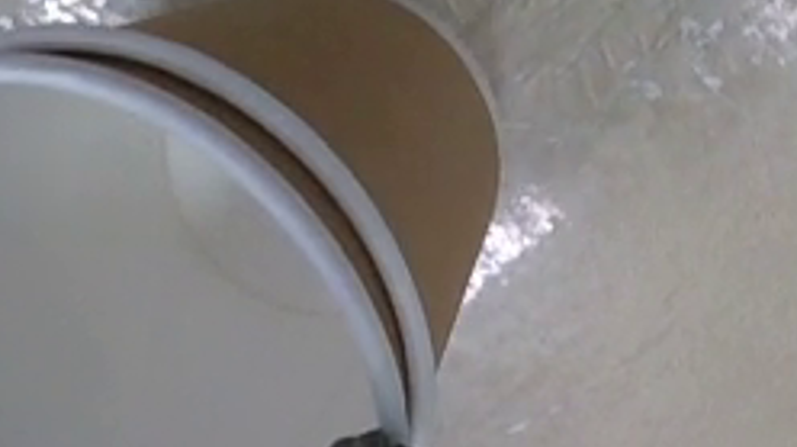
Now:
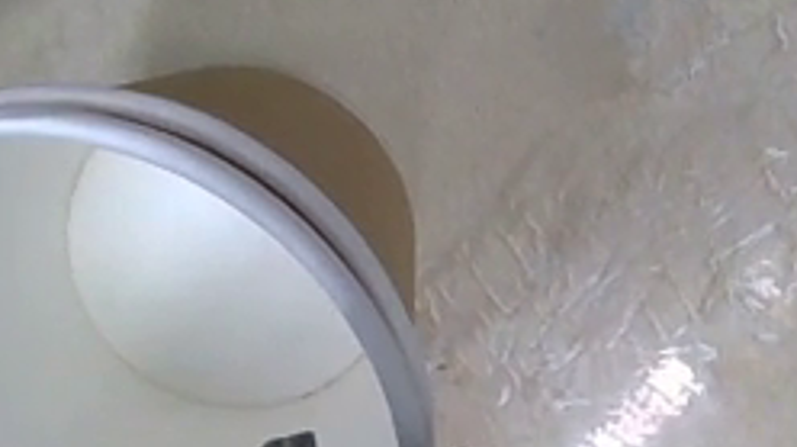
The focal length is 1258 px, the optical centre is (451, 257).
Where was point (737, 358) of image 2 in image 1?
[680, 99]
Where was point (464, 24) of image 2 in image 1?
out of view
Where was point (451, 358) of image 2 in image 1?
hidden
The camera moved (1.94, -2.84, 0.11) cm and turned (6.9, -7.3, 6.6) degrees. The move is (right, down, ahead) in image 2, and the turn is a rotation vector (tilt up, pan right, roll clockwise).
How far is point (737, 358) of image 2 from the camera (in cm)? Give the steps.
Match in image 1: (680, 99)
Lens distortion: small
Without the rotation = (680, 99) rotated by (-6.9, 7.3, -6.6) degrees = (836, 214)
Shift in y = 214 - 358 = -144 px
Pixels from centre = 214 - 257 = -43 px
Depth = (focal length × move down - pixels from centre × move ahead) / shift = (1258 × (-2.84) - (-43) × 0.11) / (-144) = (-3572.72 - (-4.73)) / (-144) = -3567.99 / (-144) = 24.8 cm
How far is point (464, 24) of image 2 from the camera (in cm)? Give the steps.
Match in image 1: out of view, so can't triangulate
Depth ≈ 23.1 cm
